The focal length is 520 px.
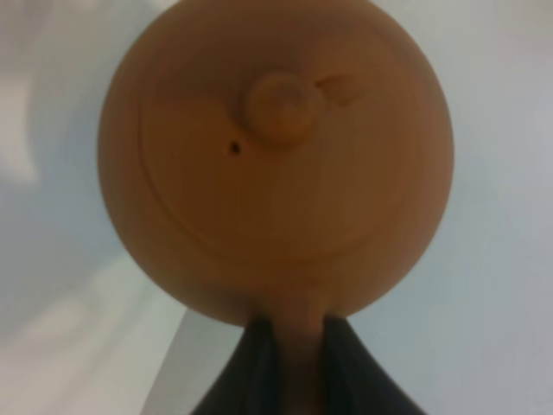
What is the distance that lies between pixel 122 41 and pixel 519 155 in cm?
25.6

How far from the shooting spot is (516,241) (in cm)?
35.9

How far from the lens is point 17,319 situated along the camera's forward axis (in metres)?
0.229

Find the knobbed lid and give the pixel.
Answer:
(281, 104)

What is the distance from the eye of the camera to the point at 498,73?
0.332m

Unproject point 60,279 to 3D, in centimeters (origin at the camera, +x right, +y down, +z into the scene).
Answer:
(-10.0, 3.2, 24.2)

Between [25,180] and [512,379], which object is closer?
[25,180]

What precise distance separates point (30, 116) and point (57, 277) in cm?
7.9

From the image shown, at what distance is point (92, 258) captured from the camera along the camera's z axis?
0.255 meters

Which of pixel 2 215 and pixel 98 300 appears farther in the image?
pixel 98 300

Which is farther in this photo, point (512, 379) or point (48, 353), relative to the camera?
point (512, 379)

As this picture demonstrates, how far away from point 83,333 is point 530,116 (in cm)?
29.6

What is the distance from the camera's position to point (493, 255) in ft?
1.179

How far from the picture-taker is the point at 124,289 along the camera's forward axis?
0.286 meters

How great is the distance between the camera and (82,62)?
20.7cm

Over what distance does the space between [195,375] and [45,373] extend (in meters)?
0.146

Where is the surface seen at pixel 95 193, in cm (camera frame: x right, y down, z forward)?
(-8.3, -0.7, 24.0)

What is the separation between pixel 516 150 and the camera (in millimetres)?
344
